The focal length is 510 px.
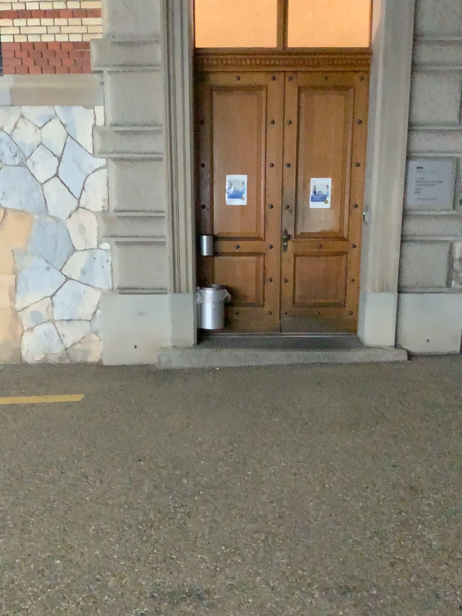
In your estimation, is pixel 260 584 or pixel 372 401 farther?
pixel 372 401

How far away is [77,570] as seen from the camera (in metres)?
2.27

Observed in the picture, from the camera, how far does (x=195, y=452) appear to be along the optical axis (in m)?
3.30

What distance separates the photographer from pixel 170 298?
4.98 metres

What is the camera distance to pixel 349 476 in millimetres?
2957

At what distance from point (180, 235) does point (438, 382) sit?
2.65m

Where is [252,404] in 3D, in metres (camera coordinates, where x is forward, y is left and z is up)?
(4.05, -0.18, -0.82)

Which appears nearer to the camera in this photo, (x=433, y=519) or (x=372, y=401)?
(x=433, y=519)

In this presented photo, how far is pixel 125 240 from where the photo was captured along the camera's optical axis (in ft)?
16.4

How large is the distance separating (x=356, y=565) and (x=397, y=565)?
18 cm

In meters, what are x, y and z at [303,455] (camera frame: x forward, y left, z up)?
(3.22, -0.46, -0.97)

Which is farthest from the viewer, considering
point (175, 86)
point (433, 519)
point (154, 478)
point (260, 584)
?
point (175, 86)

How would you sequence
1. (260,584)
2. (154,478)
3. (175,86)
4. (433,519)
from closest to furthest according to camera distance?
1. (260,584)
2. (433,519)
3. (154,478)
4. (175,86)

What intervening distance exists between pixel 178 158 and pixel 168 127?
0.30 meters

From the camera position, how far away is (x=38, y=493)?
9.50 feet

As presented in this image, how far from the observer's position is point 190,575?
7.29 feet

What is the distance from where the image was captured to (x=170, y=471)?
10.1 ft

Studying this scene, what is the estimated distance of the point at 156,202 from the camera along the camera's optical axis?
15.9ft

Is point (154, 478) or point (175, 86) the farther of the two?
point (175, 86)

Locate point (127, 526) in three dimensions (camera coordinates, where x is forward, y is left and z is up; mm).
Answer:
(2562, 514, -1133)

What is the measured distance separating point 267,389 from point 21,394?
209 cm

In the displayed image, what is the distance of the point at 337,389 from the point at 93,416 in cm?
198

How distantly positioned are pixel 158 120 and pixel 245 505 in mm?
3575
